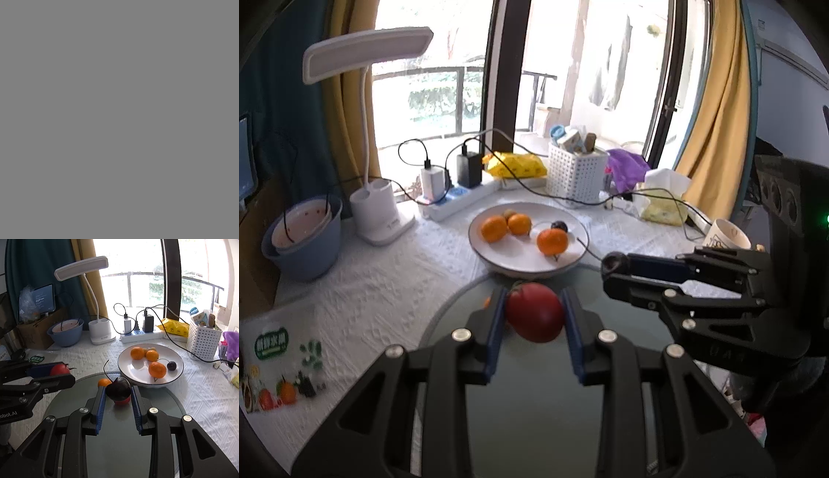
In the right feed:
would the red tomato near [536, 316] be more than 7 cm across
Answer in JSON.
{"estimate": false}

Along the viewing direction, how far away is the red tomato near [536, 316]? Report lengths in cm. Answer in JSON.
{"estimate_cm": 10.0}

